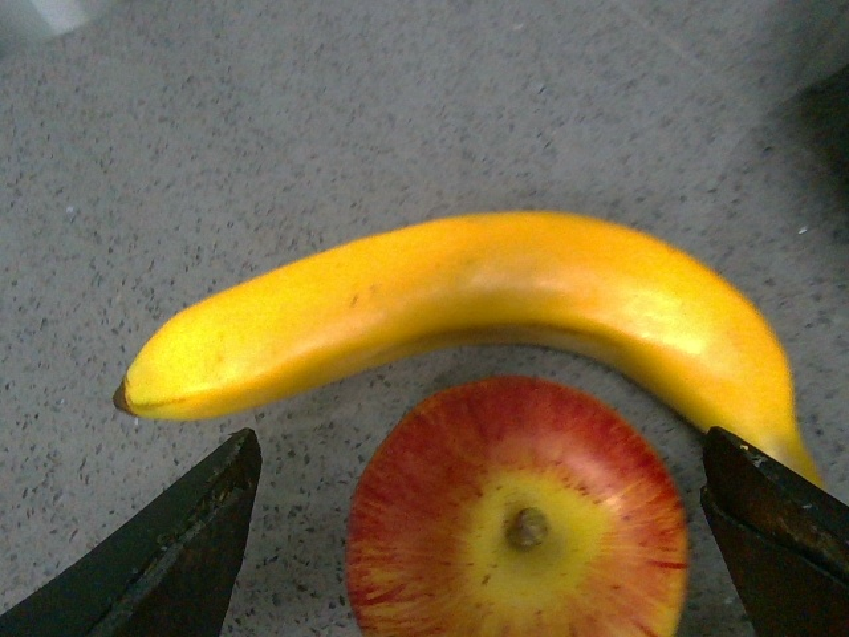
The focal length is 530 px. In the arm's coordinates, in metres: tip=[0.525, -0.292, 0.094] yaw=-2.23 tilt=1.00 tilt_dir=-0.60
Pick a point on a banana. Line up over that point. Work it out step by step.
Banana: pixel (464, 299)
Where the gripper would land: (470, 437)
Gap right in the picture ≈ 0.000 m
Gap up in the picture ≈ 0.042 m
Picture right, in the arm's axes = (cos(yaw), sin(yaw)) = (cos(-2.23), sin(-2.23)) = (-0.612, -0.790)
Picture up, in the arm's axes = (-sin(yaw), cos(yaw)) = (0.790, -0.612)
Move = gap right * picture right + gap up * picture up = 0.000 * (-0.612, -0.790) + 0.042 * (0.790, -0.612) = (0.033, -0.026) m
New position = tip + move = (0.525, -0.292) + (0.033, -0.026) = (0.558, -0.318) m
Length of the move = sqrt(0.033^2 + (-0.026)^2) = 0.042 m
Lined up to begin with (within 0.02 m)? 0.042 >= 0.02, so no
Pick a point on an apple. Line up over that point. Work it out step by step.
Apple: pixel (518, 532)
Where the gripper would land: (470, 437)
Gap right in the picture ≈ 0.008 m
Gap up in the picture ≈ -0.017 m
Picture right, in the arm's axes = (cos(yaw), sin(yaw)) = (cos(-2.23), sin(-2.23)) = (-0.612, -0.790)
Picture up, in the arm's axes = (-sin(yaw), cos(yaw)) = (0.790, -0.612)
Move = gap right * picture right + gap up * picture up = 0.008 * (-0.612, -0.790) + (-0.017) * (0.790, -0.612) = (-0.018, 0.004) m
New position = tip + move = (0.525, -0.292) + (-0.018, 0.004) = (0.507, -0.288) m
Length of the move = sqrt((-0.018)^2 + 0.004^2) = 0.018 m
Lined up to begin with (within 0.02 m)? 0.018 < 0.02, so yes
